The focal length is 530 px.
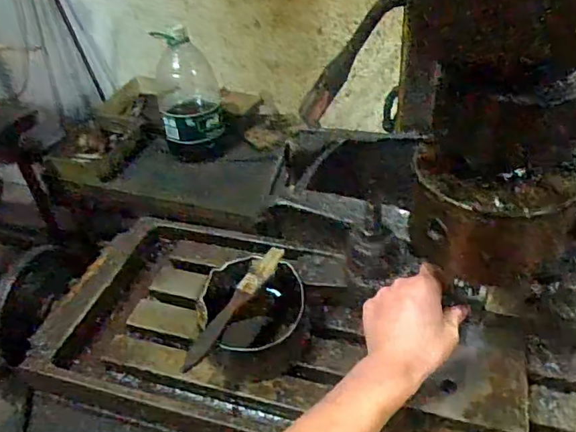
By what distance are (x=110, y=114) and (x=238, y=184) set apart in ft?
1.53

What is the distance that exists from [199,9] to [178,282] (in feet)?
4.27

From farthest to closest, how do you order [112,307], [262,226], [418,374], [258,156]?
[258,156] > [262,226] > [112,307] > [418,374]

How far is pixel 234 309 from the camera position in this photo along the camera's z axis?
19.47 inches

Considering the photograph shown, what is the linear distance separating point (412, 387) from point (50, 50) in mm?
1685

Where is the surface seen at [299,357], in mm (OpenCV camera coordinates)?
(10, 134, 502)

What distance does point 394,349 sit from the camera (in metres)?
0.42

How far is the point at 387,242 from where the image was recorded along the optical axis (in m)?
0.49

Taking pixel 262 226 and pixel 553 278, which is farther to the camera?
pixel 262 226

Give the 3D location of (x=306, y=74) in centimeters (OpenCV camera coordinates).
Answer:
(6.2, -47.4, 177.1)

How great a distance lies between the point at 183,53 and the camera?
1.41m

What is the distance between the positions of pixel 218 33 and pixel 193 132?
0.47 m

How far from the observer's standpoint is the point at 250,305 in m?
0.51

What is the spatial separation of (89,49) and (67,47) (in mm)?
66

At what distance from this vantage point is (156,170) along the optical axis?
1.54 m

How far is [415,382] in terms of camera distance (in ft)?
1.30

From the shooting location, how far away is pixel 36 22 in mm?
1648

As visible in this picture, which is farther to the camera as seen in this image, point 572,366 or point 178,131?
point 178,131

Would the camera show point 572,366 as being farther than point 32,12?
No

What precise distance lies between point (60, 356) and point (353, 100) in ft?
4.55

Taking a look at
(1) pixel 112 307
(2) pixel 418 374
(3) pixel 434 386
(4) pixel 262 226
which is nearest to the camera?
(2) pixel 418 374

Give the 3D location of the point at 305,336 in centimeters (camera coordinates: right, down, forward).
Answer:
(1.7, 11.8, 51.7)

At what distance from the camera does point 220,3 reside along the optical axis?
67.17 inches
